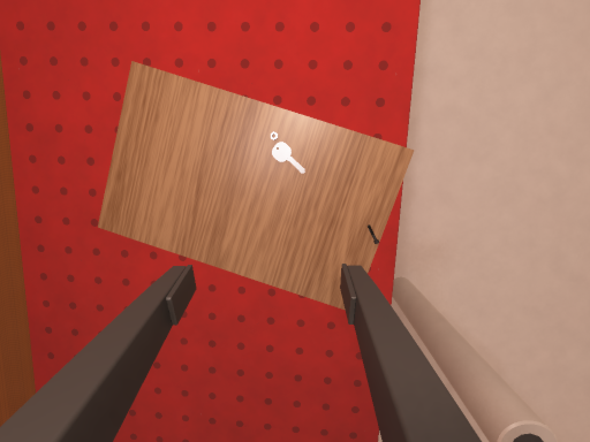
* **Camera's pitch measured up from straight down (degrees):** 9°
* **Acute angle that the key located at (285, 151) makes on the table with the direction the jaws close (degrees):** 42°
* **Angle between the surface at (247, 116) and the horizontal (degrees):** 0°
